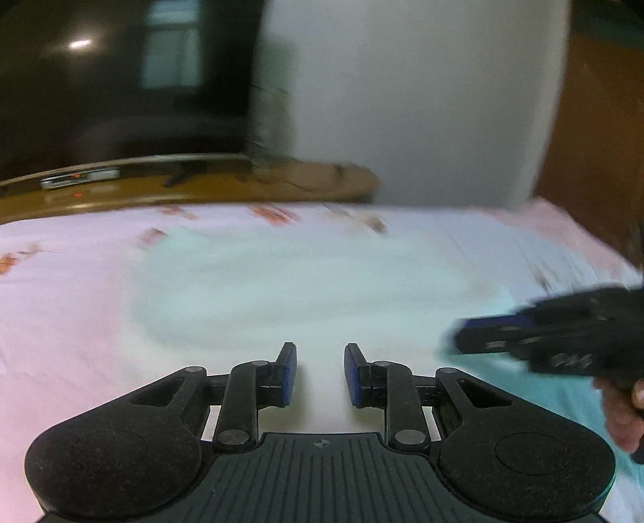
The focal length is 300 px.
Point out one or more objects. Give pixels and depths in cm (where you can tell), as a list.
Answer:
- pale mint-green garment [302,282]: 28.1 cm
- brown wooden panel [596,141]
- pink floral bedsheet [60,282]
- large dark television [101,81]: 49.4 cm
- curved wooden TV stand [201,189]: 67.6 cm

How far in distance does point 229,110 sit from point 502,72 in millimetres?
1360

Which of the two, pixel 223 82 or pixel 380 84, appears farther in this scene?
pixel 380 84

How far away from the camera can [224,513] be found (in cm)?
4.0

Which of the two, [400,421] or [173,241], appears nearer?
[400,421]

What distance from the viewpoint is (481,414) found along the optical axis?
0.215ft

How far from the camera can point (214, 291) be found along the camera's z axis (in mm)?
247

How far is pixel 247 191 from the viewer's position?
2.315 feet

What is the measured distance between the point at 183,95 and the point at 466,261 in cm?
76.1

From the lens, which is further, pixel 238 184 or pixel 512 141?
pixel 512 141

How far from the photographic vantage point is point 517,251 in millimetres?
468

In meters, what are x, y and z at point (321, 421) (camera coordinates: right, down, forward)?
(-0.002, 0.082, 0.163)

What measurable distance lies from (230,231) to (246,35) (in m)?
0.625

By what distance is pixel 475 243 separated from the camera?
45.6 cm

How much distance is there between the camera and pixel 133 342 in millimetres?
184

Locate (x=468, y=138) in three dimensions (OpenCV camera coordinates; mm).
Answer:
(699, -694, 1251)

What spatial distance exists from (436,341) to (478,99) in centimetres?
144.4

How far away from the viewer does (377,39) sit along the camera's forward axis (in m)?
0.879
